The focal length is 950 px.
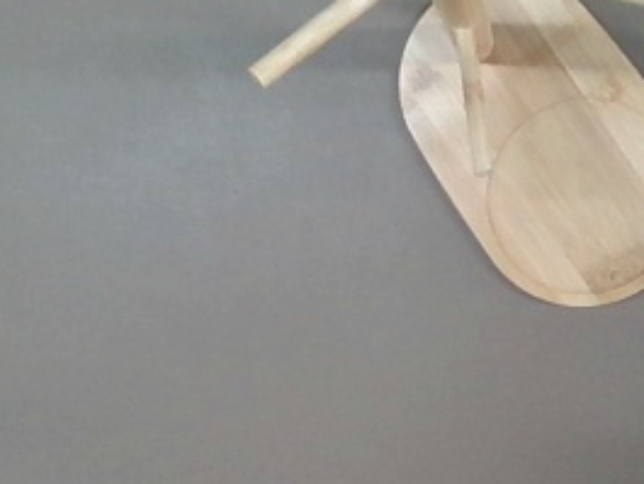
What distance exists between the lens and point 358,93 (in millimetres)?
619

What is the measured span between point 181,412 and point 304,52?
0.354 meters

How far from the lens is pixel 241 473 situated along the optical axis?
2.097 feet

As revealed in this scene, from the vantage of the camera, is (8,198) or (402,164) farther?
(8,198)

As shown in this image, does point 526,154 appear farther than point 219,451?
No

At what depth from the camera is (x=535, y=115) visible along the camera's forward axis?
586mm

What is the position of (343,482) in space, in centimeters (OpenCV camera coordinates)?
(1.5, 16.3, 62.5)

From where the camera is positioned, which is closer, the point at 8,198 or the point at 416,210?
the point at 416,210

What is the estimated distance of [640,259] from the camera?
575mm

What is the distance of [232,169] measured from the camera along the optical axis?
2.088 feet

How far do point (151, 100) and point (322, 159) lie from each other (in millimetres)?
121

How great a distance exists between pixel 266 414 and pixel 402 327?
0.365 ft

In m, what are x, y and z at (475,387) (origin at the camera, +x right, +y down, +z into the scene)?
(0.100, 0.095, 0.606)

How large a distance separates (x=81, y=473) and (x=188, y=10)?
32.3 centimetres

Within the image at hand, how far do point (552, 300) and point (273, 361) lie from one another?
18.9cm

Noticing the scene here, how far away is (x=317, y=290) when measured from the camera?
24.66 inches

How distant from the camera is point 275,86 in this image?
2.064ft

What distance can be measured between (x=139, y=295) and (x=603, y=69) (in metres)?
0.335

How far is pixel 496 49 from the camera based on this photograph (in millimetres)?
590

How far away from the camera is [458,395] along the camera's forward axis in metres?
0.609

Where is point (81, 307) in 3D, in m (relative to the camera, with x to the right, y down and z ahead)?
(-0.165, 0.046, 0.660)
